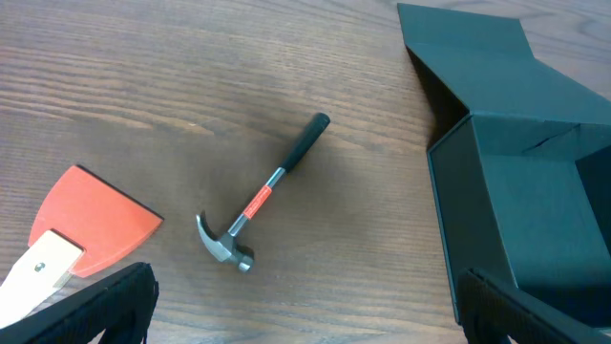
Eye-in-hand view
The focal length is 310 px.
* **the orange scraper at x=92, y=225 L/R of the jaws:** left
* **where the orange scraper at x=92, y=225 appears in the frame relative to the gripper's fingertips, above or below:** above
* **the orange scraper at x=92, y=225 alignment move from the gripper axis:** left 18.2 cm / down 8.3 cm
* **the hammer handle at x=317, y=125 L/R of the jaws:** right
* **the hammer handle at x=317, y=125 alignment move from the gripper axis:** right 1.0 cm / down 3.0 cm
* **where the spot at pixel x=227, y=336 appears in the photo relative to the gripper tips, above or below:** below
